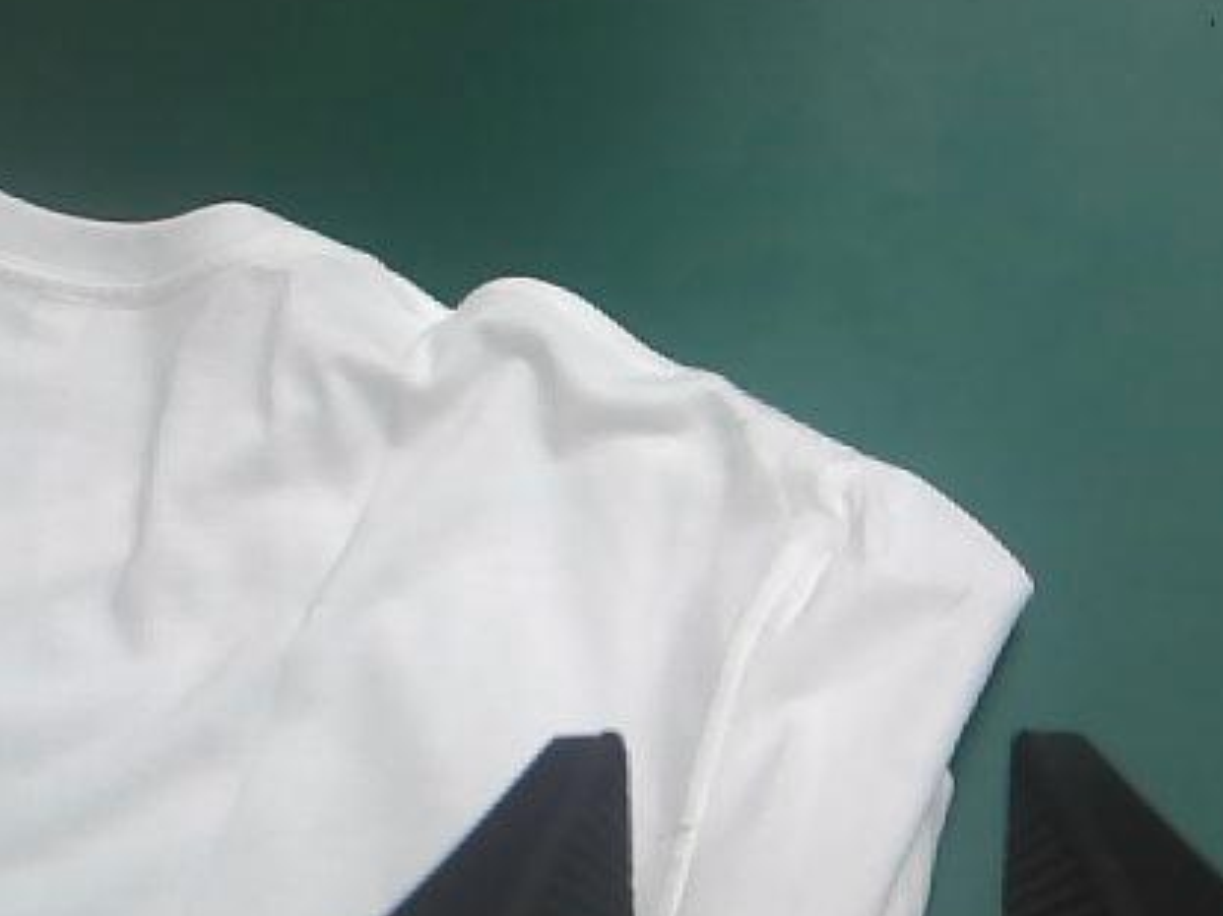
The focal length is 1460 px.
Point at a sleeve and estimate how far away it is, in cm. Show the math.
Position in the image: (869, 639)
Edge pixels: (683, 830), (922, 897)
Size in pixels = √((922 - 683)² + (897 - 830)²) = 248 px
Physical size ≈ 5.7 cm
Depth = focal length × physical size / size in pixels = 1460 × 5.7 / 248 = 33.6 cm
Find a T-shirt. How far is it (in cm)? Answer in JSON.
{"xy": [252, 551], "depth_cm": 37.0}
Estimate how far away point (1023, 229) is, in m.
0.457
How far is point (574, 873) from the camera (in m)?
0.098
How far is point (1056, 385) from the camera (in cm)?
42.4
